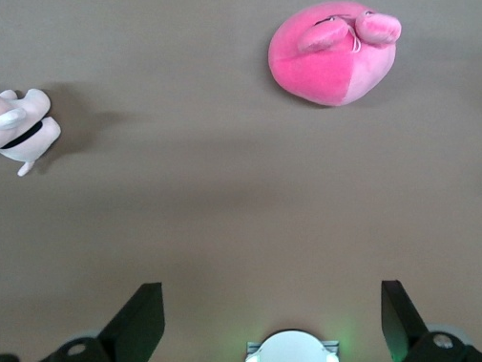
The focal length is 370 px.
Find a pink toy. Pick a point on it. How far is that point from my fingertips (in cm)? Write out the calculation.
Where the fingertips would meet: pixel (272, 286), depth ≈ 16.4 cm
Pink toy: pixel (334, 50), depth ≈ 47.7 cm
Forward = object depth − fingertip depth = 47.7 − 16.4 = 31.3 cm
Right of the fingertips ≈ 5.9 cm
Down from the fingertips ≈ -19.2 cm
Straight-line distance = √(forward² + right² + down²) = √(31.3² + 5.9² + (-19.2)²) = 37.2 cm
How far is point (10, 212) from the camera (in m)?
0.68
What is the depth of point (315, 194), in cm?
68.2
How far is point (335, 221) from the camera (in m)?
0.69
